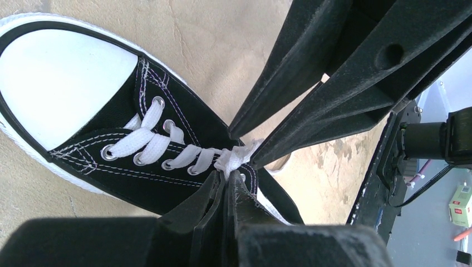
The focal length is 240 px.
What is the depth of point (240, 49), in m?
0.227
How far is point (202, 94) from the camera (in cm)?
20.2
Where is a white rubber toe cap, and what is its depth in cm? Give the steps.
Location: (66, 70)
Edge pixels: (15, 116), (93, 37)
Size in pixels = sqrt((93 - 15)**2 + (116 - 37)**2) = 111 px
Actual size ~ 5.2 cm
Depth = focal length * actual size / size in pixels = 240 * 5.2 / 111 = 11.2 cm
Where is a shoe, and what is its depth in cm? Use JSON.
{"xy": [103, 115], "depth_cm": 12.3}
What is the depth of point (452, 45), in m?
0.087
